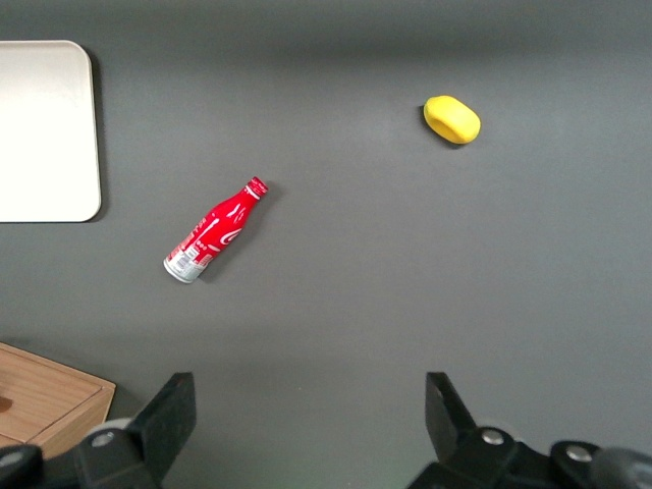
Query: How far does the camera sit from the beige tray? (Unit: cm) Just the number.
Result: 59.9
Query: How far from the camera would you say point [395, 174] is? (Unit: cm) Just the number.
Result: 59.7
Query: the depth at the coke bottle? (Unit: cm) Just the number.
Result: 56.0
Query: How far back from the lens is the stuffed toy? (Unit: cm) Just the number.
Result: Not visible.
